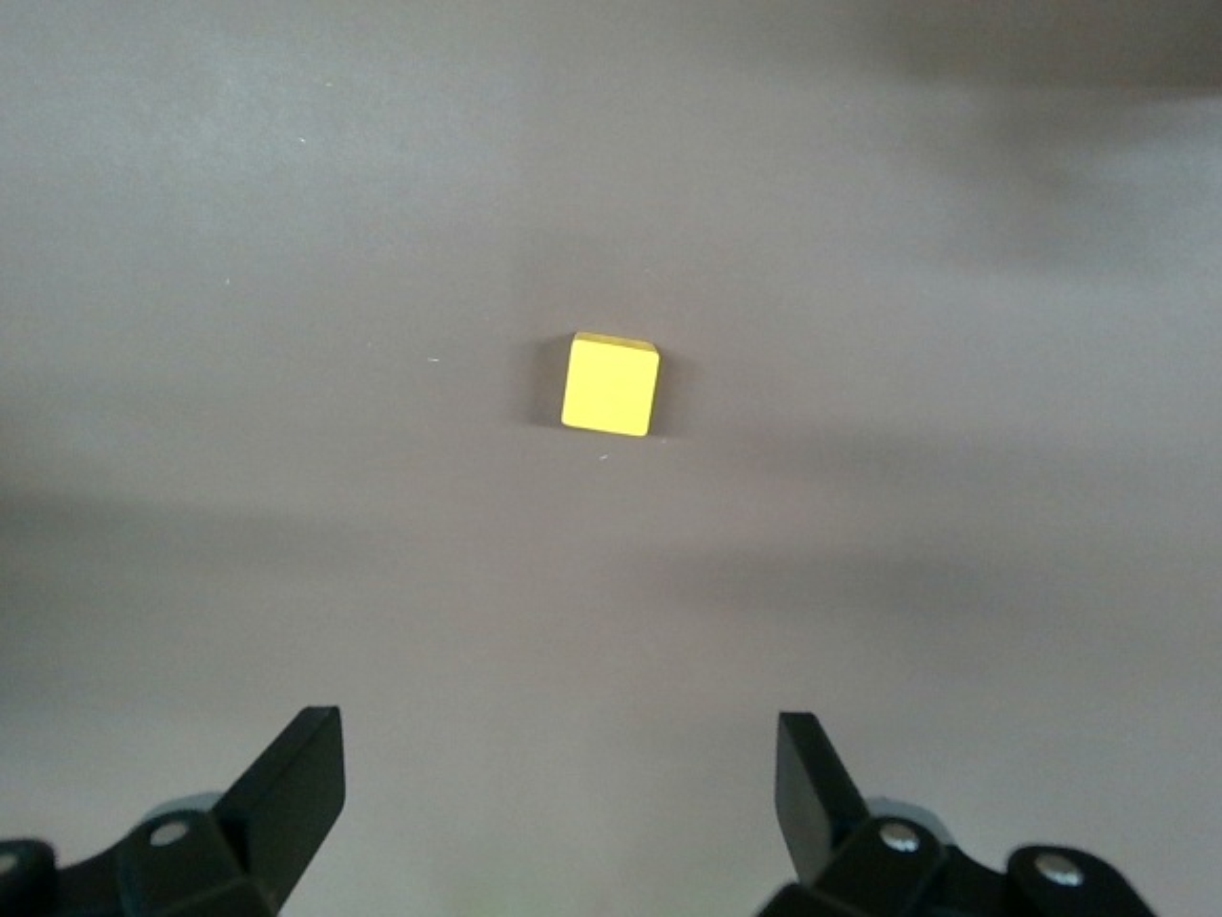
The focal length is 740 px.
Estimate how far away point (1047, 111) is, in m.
0.425
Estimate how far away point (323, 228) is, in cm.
43.7
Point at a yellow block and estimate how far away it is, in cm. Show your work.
Location: (613, 371)
Endpoints: (603, 431), (617, 339)
Size in the image = √((617 − 603)² + (431 − 339)²) = 93 px
Physical size ≈ 5.3 cm
Depth = focal length × physical size / size in the image = 740 × 5.3 / 93 = 42.2 cm
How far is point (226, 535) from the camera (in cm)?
48.6
